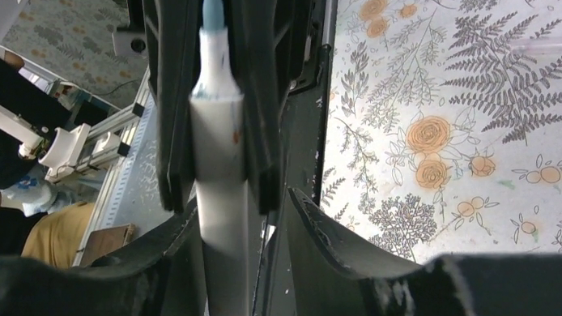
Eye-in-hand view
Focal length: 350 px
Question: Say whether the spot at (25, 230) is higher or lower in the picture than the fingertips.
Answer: lower

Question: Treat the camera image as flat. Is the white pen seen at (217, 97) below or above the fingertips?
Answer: above

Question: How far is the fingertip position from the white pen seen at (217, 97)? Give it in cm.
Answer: 8.1 cm

